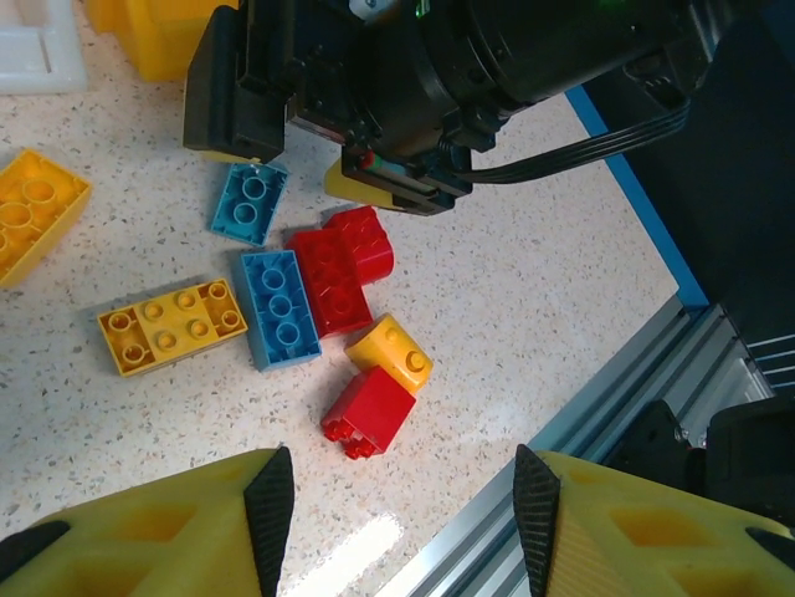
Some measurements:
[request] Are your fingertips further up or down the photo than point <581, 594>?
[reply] Up.
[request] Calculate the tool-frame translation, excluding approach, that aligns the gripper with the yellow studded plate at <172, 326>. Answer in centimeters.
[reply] 11.5 centimeters to the left and 4.7 centimeters down.
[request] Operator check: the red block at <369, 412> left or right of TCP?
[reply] Left.
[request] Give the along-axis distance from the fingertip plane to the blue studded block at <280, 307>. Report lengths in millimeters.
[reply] Around 172 millimeters.
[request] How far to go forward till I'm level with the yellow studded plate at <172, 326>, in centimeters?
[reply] Around 13.5 centimeters.
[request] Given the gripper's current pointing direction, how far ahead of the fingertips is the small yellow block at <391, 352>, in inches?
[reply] Around 6.8 inches.
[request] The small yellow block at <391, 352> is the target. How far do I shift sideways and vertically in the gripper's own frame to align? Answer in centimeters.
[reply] 0.8 centimeters to the left and 8.6 centimeters down.
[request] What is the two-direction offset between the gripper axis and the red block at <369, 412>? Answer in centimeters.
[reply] 1.9 centimeters to the left and 10.2 centimeters down.
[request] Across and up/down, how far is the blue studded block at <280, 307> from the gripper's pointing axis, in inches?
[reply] 2.8 inches to the left and 2.2 inches down.
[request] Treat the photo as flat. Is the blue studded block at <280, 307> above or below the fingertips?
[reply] Above.
